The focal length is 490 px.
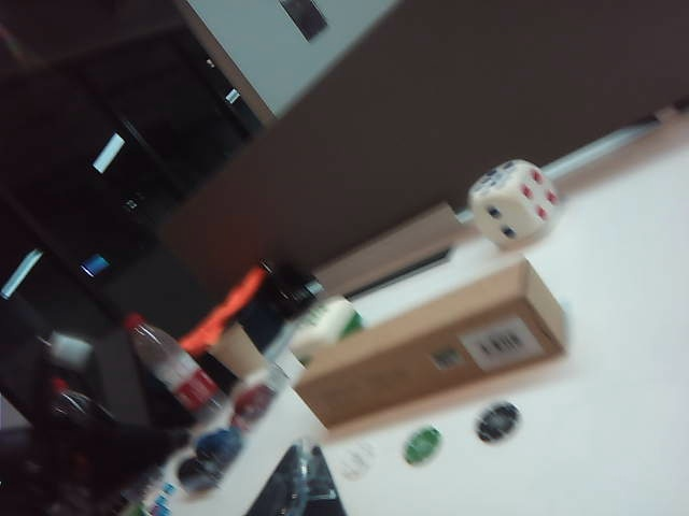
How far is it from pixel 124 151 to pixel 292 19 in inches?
80.85

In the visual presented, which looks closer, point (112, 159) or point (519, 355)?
point (519, 355)

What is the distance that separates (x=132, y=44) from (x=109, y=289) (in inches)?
69.52

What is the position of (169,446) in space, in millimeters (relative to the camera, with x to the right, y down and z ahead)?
(-152, 160, 413)

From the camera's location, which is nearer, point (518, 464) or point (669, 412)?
point (669, 412)

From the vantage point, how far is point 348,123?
0.85 m

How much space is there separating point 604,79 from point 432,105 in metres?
0.24

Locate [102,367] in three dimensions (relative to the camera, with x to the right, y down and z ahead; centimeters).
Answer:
(-46.9, 21.0, 93.1)

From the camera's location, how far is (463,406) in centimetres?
44.6

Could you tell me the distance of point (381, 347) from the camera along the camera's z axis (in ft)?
1.61

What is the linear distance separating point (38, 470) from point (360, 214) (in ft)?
2.28

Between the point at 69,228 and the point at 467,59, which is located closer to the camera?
the point at 467,59

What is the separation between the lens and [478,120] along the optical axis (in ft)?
2.47

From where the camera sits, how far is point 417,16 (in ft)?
2.31

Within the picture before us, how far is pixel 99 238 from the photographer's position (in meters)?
3.50

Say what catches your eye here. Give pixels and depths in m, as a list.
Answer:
- box (431, 355): 0.466 m
- white chip (360, 457): 0.488 m

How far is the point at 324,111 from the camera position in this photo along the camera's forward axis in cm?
85.6

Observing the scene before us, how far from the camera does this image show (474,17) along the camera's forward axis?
673 millimetres
